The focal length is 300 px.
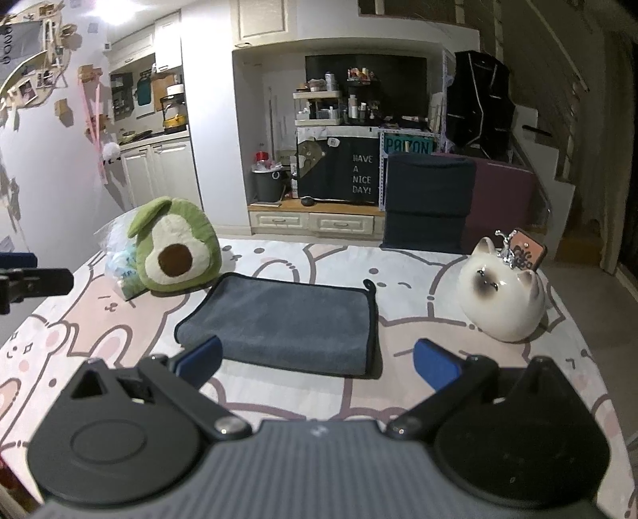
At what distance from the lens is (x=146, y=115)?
2420mm

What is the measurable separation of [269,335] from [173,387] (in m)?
0.366

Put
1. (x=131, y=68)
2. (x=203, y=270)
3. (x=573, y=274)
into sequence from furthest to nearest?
1. (x=131, y=68)
2. (x=573, y=274)
3. (x=203, y=270)

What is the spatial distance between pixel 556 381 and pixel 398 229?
4.093 ft

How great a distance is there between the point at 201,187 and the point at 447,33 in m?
2.203

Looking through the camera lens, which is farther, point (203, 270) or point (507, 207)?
point (507, 207)

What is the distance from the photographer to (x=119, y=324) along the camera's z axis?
46.5cm

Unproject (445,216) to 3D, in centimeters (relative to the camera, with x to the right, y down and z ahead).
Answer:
(54.8, -23.5, 119.3)

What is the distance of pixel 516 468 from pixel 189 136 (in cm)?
254.6

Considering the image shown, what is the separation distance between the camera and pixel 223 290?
528 mm

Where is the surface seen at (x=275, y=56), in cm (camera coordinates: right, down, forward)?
(-36.0, -176.5, 196.4)

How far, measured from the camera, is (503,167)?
4.912 ft

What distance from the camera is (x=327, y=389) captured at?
36.5 cm

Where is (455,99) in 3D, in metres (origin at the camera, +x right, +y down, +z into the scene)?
(0.870, -1.088, 1.508)

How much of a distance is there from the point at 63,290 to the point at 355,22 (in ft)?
6.681

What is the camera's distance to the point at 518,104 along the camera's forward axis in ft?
4.640

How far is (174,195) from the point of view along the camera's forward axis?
2.393m

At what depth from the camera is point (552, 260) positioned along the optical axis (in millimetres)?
1946

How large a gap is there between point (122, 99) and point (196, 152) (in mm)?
1534

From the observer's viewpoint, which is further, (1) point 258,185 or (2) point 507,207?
(1) point 258,185

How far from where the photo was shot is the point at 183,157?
216.0 cm

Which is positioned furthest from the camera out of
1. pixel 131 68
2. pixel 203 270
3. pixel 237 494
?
pixel 131 68

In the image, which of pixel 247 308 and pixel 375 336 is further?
pixel 247 308
